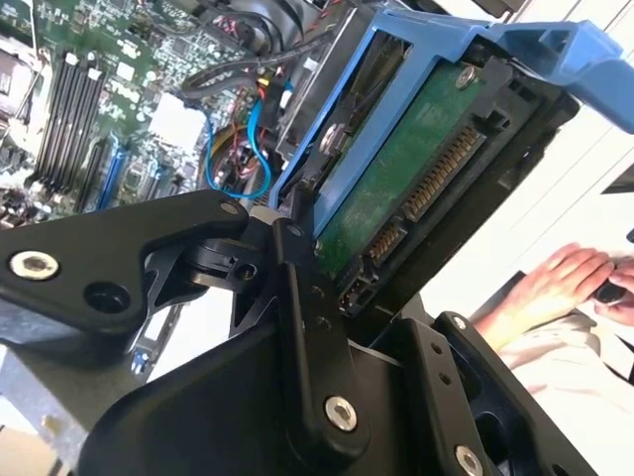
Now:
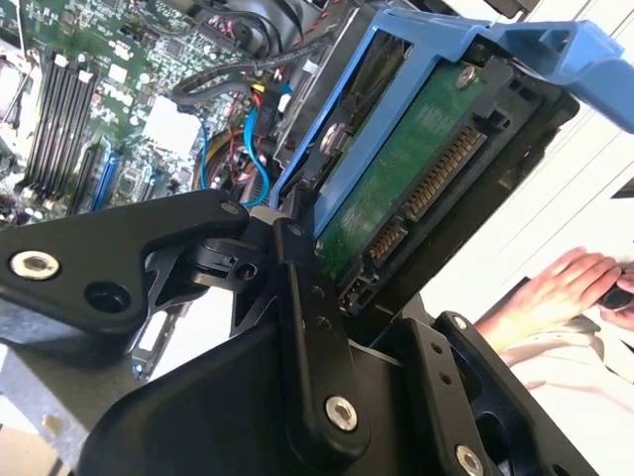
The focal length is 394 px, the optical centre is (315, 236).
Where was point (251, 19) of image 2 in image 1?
[253, 19]
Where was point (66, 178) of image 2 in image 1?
[75, 173]
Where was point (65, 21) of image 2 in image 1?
[75, 21]
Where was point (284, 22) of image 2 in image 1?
[286, 21]
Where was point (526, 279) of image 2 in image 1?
[521, 273]
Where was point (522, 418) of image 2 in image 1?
on the gripper
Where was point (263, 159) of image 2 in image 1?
[265, 153]
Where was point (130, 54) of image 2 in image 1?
[137, 52]
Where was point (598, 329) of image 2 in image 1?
[594, 325]
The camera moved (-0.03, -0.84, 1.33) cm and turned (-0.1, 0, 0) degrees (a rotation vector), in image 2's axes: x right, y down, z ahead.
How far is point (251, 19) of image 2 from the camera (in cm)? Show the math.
In image 1: (253, 19)
Lens distortion: small
Without the rotation = (253, 19) rotated by (0.1, 0, 0) degrees = (253, 18)
Parallax in x = 253 - 251 = 2 px, too small to triangulate
Depth ≈ 32.5 cm
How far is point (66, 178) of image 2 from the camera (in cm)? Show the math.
In image 1: (75, 173)
Lens distortion: small
Without the rotation = (75, 173) rotated by (0.1, 0, 0) degrees = (75, 172)
Parallax in x = 75 - 66 = 9 px, too small to triangulate
Depth ≈ 40.0 cm
